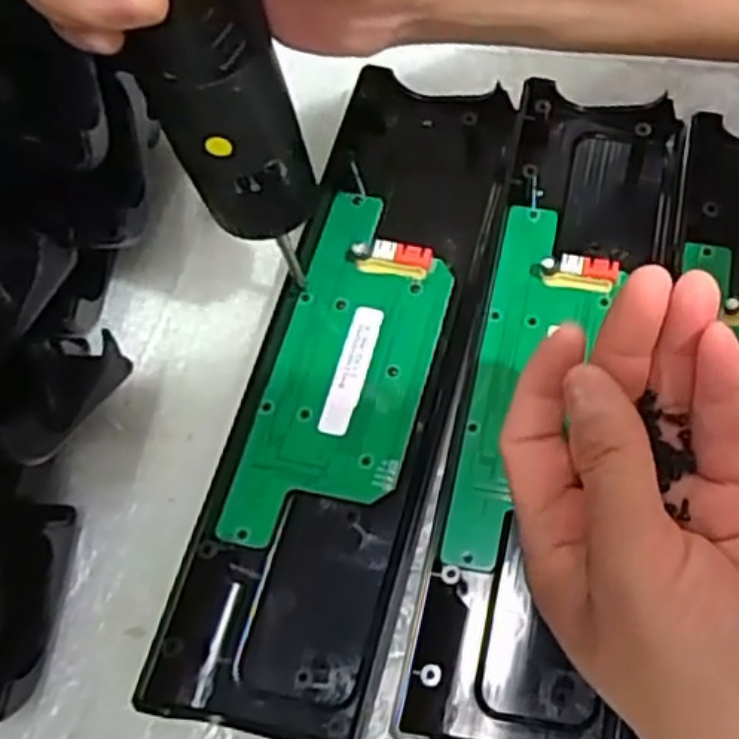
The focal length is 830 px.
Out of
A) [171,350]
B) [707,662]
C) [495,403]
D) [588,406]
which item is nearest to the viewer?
[707,662]

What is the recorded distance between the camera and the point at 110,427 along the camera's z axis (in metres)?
0.331

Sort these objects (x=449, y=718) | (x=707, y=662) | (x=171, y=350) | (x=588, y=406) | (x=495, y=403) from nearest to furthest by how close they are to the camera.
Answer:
(x=707, y=662) → (x=588, y=406) → (x=449, y=718) → (x=495, y=403) → (x=171, y=350)

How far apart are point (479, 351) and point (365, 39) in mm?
124

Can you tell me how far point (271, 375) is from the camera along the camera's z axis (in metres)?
0.315

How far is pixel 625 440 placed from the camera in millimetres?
199

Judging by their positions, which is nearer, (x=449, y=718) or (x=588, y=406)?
(x=588, y=406)

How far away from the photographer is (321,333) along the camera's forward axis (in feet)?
1.041

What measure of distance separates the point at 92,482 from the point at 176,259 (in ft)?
0.299

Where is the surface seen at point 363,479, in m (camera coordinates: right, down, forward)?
(-0.001, 0.038, 0.291)

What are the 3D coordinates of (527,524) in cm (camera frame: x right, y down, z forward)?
(4.3, 4.2, 22.1)

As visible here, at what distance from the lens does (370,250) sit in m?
0.319

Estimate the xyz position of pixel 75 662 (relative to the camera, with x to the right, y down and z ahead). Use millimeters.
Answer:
(-93, 96, 299)

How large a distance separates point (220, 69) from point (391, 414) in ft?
0.434

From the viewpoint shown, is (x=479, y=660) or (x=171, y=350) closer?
(x=479, y=660)

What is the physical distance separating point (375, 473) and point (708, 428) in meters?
0.121

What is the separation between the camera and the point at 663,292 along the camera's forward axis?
0.201 meters

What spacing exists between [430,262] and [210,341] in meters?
0.089

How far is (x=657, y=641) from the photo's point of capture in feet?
0.569

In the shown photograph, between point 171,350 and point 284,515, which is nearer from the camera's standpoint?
point 284,515

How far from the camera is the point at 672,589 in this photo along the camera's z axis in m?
0.172

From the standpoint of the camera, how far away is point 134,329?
34.4 centimetres
